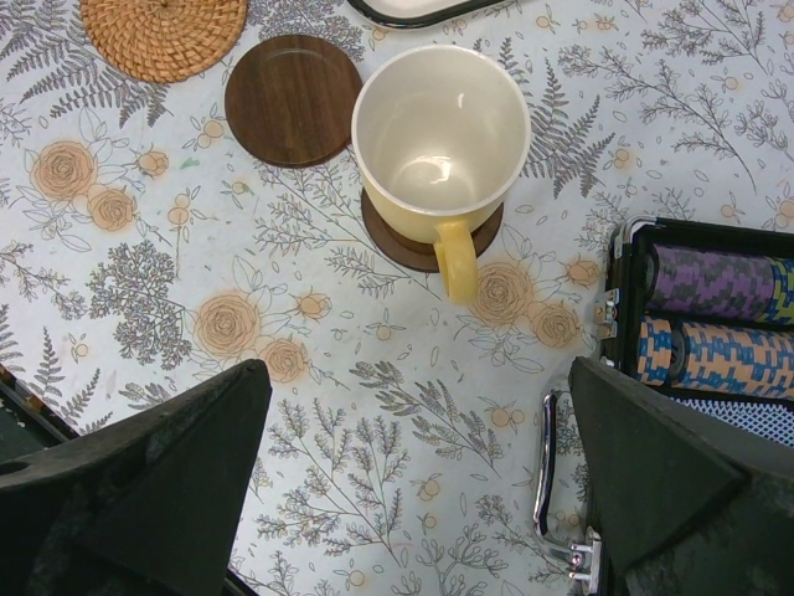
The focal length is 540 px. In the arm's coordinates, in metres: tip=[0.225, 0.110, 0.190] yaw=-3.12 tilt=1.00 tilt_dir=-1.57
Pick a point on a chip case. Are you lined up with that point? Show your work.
Chip case: at (785, 323)
Spot straight below the gripper: (416, 371)
Error right in the image ≈ 0.218 m
Error up in the image ≈ 0.026 m
Image right, in the arm's axes = (cos(yaw), sin(yaw)) = (cos(-3.12), sin(-3.12)) = (-1.000, -0.022)
Image up, in the arm's axes = (-sin(yaw), cos(yaw)) = (0.022, -1.000)
Move = error right × image right + error up × image up = 0.218 × (-1.000, -0.022) + 0.026 × (0.022, -1.000) = (-0.217, -0.031) m
Goal = tip + move = (0.225, 0.110) + (-0.217, -0.031) = (0.008, 0.079) m
Length of the move = √((-0.217)² + (-0.031)²) = 0.219 m
Lined up (within 0.02 m)? 0.219 ≥ 0.02, so no
